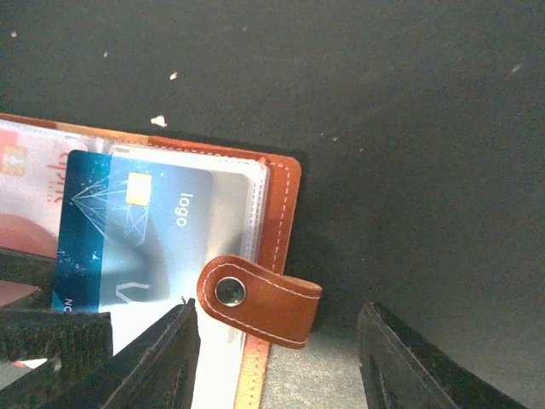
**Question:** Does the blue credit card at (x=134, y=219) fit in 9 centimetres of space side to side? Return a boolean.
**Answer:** True

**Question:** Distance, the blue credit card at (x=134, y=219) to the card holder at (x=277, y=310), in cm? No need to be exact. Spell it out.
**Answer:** Six centimetres

